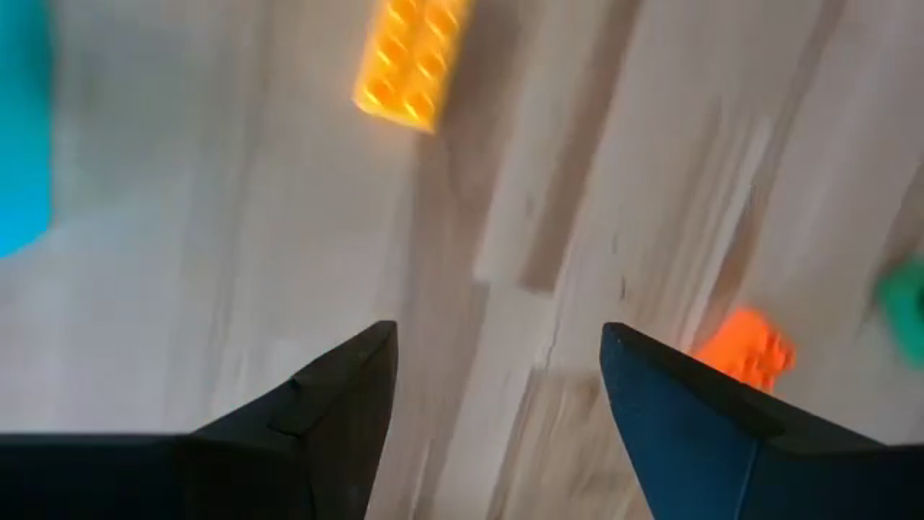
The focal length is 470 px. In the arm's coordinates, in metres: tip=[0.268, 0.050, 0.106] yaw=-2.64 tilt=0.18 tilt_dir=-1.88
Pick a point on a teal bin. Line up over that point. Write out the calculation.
Teal bin: pixel (23, 159)
Going straight down, the gripper lands at: (454, 248)
Offset right in the picture ≈ -0.169 m
Offset up in the picture ≈ 0.044 m
Picture right, in the arm's axes = (cos(yaw), sin(yaw)) = (cos(-2.64), sin(-2.64)) = (-0.877, -0.481)
Picture up, in the arm's axes = (-sin(yaw), cos(yaw)) = (0.481, -0.877)
Move = offset right × picture right + offset up × picture up = -0.169 × (-0.877, -0.481) + 0.044 × (0.481, -0.877) = (0.169, 0.043) m
Target = tip + move = (0.268, 0.050) + (0.169, 0.043) = (0.437, 0.093) m
Distance to move = √(0.169² + 0.043²) = 0.174 m
Lined up before moving (within 0.02 m)? 0.174 ≥ 0.02, so no
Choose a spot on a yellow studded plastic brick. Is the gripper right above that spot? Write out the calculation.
Yellow studded plastic brick: pixel (412, 48)
Going straight down, the gripper lands at: (454, 248)
Offset right in the picture ≈ -0.017 m
Offset up in the picture ≈ 0.085 m
Picture right, in the arm's axes = (cos(yaw), sin(yaw)) = (cos(-2.64), sin(-2.64)) = (-0.877, -0.481)
Picture up, in the arm's axes = (-sin(yaw), cos(yaw)) = (0.481, -0.877)
Move = offset right × picture right + offset up × picture up = -0.017 × (-0.877, -0.481) + 0.085 × (0.481, -0.877) = (0.056, -0.066) m
Target = tip + move = (0.268, 0.050) + (0.056, -0.066) = (0.324, -0.016) m
Distance to move = √(0.056² + (-0.066)²) = 0.087 m
Lined up (within 0.02 m)? 0.087 ≥ 0.02, so no
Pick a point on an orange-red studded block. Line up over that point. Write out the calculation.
Orange-red studded block: pixel (748, 351)
Going straight down, the gripper lands at: (454, 248)
Offset right in the picture ≈ 0.165 m
Offset up in the picture ≈ -0.064 m
Picture right, in the arm's axes = (cos(yaw), sin(yaw)) = (cos(-2.64), sin(-2.64)) = (-0.877, -0.481)
Picture up, in the arm's axes = (-sin(yaw), cos(yaw)) = (0.481, -0.877)
Move = offset right × picture right + offset up × picture up = 0.165 × (-0.877, -0.481) + (-0.064) × (0.481, -0.877) = (-0.175, -0.023) m
Target = tip + move = (0.268, 0.050) + (-0.175, -0.023) = (0.093, 0.027) m
Distance to move = √((-0.175)² + (-0.023)²) = 0.177 m
Lined up before moving (within 0.02 m)? 0.177 ≥ 0.02, so no
